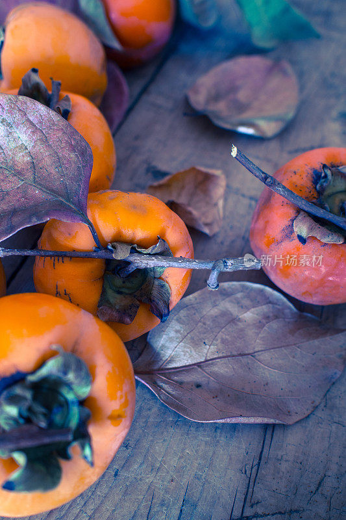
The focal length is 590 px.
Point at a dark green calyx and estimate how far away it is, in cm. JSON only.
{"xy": [134, 285], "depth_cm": 25.7}
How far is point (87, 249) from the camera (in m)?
0.25
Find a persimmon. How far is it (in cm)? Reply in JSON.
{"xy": [105, 275], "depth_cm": 25.5}
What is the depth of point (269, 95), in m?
0.35
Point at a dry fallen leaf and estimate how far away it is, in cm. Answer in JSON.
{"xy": [247, 95], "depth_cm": 35.5}
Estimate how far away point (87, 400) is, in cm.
21.6
